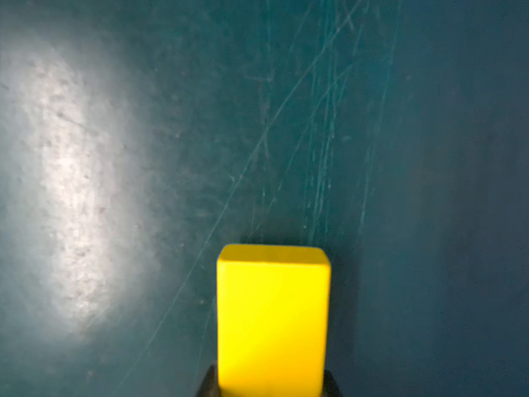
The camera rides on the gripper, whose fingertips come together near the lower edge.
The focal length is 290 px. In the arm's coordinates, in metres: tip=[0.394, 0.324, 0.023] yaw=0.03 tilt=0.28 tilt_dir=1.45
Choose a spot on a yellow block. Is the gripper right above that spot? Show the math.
Yellow block: at (272, 303)
Where the gripper would land: (257, 395)
Gap right in the image ≈ 0.004 m
Gap up in the image ≈ 0.036 m
Image right, in the arm's axes = (cos(yaw), sin(yaw)) = (cos(0.03), sin(0.03)) = (1.000, 0.030)
Image up, in the arm's axes = (-sin(yaw), cos(yaw)) = (-0.030, 1.000)
Move = gap right · image right + gap up · image up = 0.004 · (1.000, 0.030) + 0.036 · (-0.030, 1.000) = (0.003, 0.036) m
New position = tip + move = (0.394, 0.324) + (0.003, 0.036) = (0.397, 0.360) m
Length of the move = √(0.003² + 0.036²) = 0.036 m
Lined up (within 0.02 m)? 0.036 ≥ 0.02, so no
